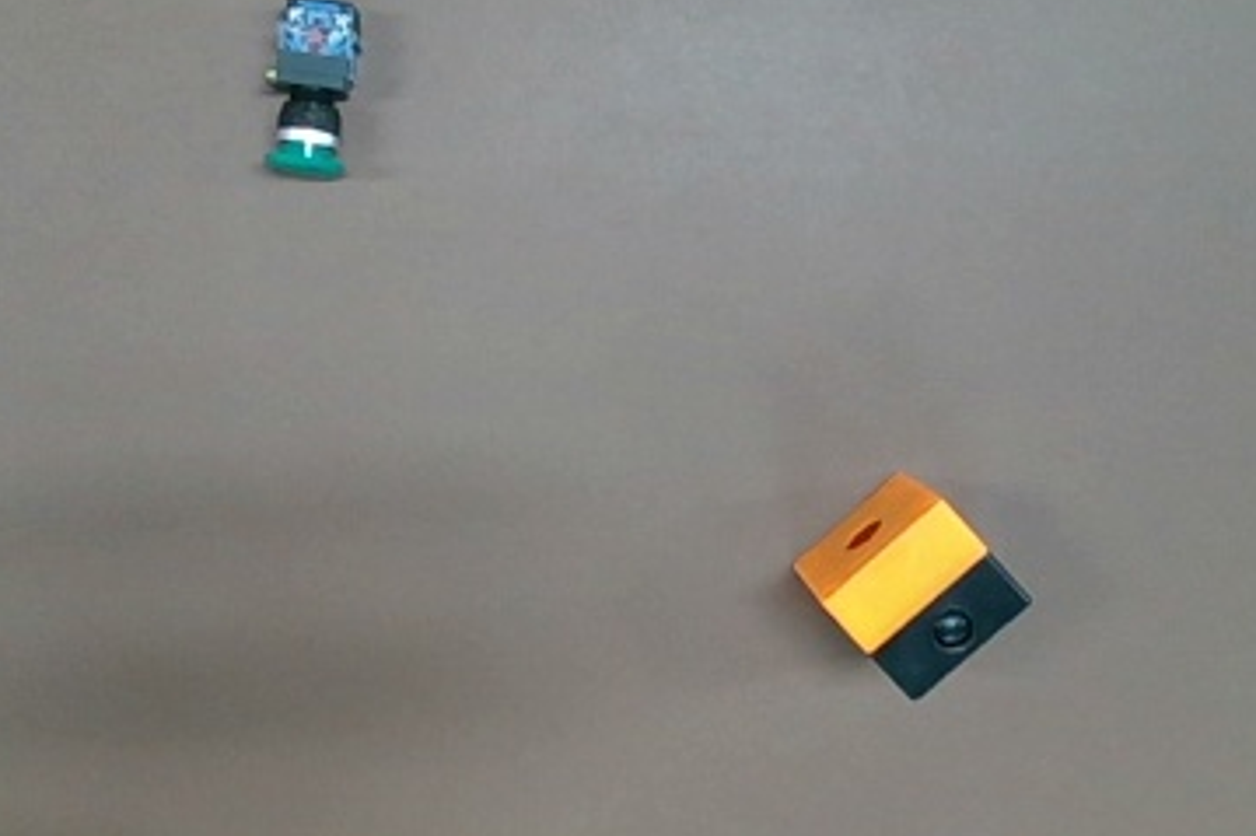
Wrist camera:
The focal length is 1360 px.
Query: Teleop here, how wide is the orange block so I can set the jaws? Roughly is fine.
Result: 7 centimeters
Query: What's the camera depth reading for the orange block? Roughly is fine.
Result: 61 centimeters
